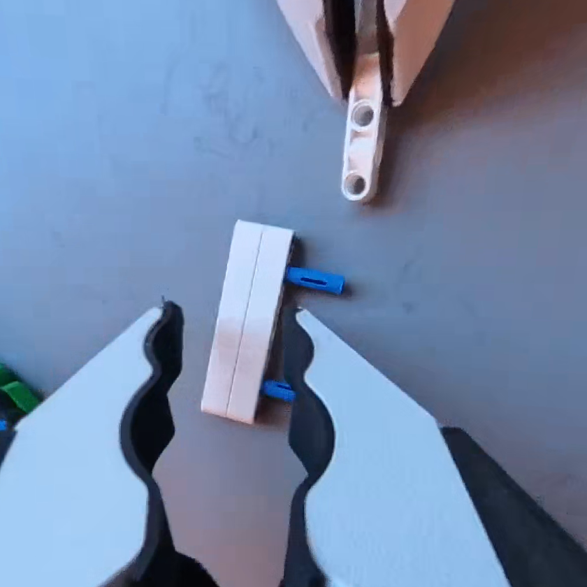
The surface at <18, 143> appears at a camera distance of 17.1 cm.
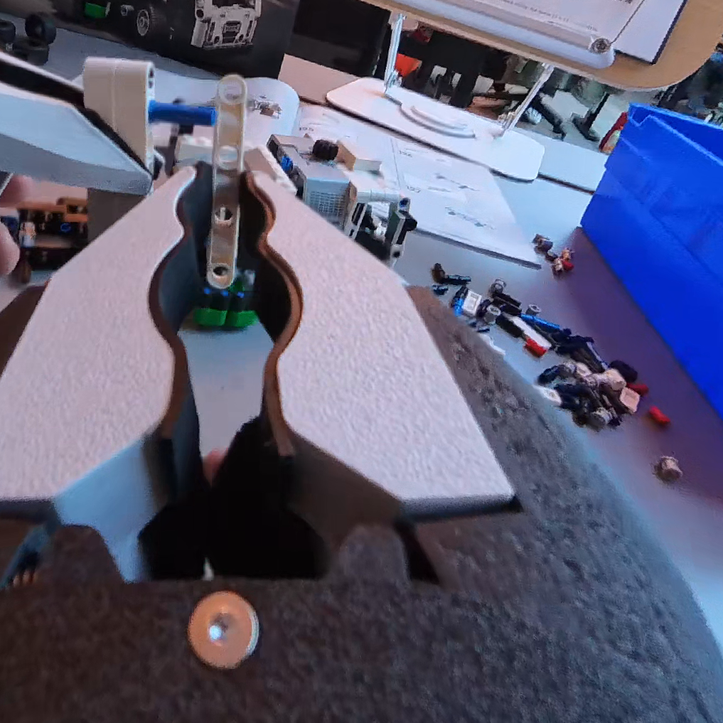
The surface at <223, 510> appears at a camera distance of 20.2 cm.
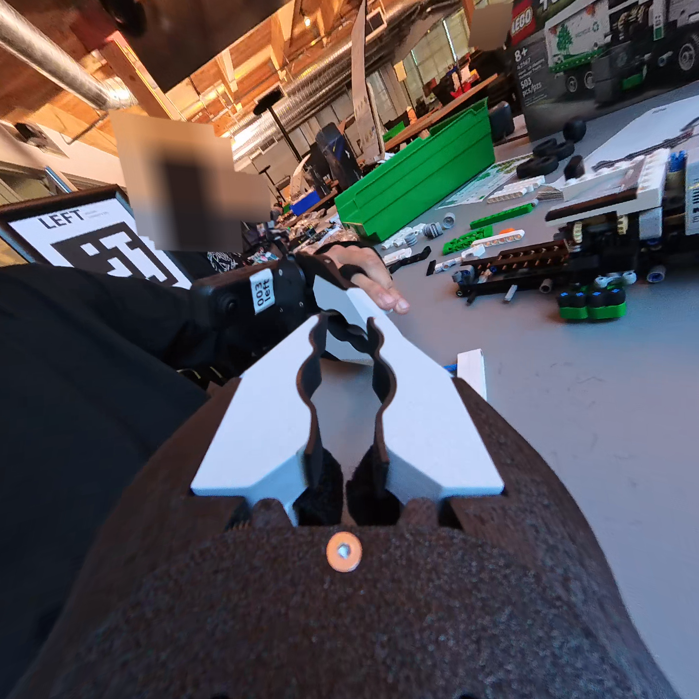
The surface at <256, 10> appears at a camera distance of 316.8 cm.
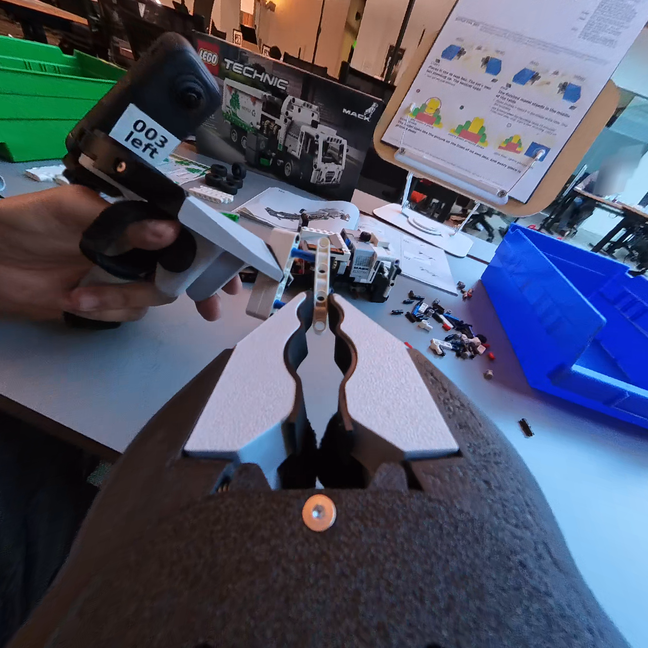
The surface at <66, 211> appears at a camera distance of 15.6 cm.
